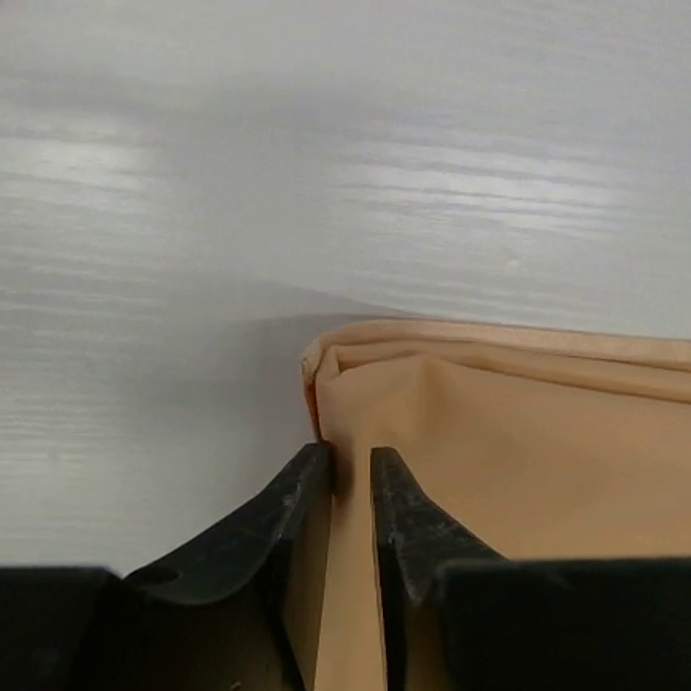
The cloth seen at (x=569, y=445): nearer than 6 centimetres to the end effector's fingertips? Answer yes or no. no
